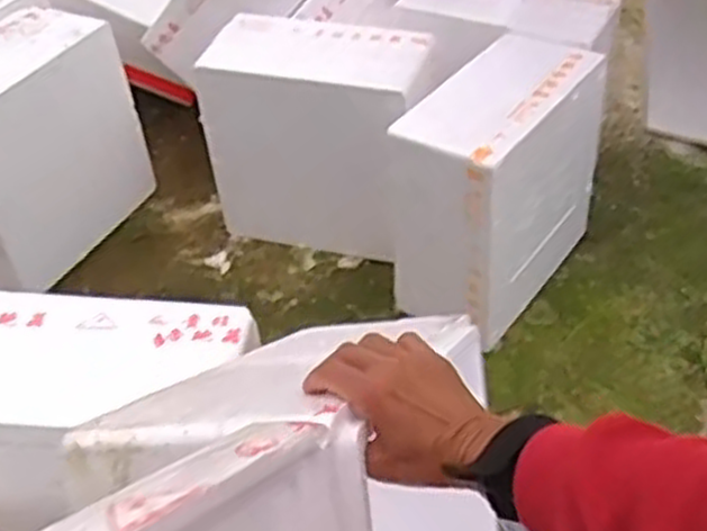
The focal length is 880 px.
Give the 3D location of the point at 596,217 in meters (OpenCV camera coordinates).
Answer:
(0.617, -0.122, 2.209)

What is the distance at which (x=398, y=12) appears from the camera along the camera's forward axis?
2109 mm

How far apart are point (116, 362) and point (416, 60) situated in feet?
3.31

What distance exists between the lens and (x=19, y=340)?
1295 millimetres

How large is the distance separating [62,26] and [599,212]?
1.37 metres

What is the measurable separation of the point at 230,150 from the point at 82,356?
2.942 feet

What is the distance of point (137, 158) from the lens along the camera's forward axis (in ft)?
7.44

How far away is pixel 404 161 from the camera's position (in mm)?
1681

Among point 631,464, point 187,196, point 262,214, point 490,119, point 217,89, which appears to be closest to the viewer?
point 631,464

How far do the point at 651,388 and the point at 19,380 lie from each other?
47.09 inches

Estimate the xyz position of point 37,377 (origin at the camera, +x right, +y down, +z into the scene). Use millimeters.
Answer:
(-440, 156, 1252)

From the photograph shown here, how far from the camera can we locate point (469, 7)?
6.941ft

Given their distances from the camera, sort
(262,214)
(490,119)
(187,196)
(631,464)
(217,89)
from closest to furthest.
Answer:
1. (631,464)
2. (490,119)
3. (217,89)
4. (262,214)
5. (187,196)

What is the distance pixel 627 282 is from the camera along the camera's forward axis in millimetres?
2058

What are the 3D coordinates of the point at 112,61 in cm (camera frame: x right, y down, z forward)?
(-56.5, -48.0, 210.1)

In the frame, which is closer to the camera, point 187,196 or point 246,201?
point 246,201

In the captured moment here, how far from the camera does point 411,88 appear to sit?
1.90 metres

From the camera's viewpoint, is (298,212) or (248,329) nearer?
(248,329)

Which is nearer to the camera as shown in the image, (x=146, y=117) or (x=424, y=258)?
(x=424, y=258)

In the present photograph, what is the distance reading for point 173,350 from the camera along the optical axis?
4.153 ft

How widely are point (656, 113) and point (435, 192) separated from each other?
1.19 metres

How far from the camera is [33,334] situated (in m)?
1.30

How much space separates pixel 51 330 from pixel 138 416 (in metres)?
0.78
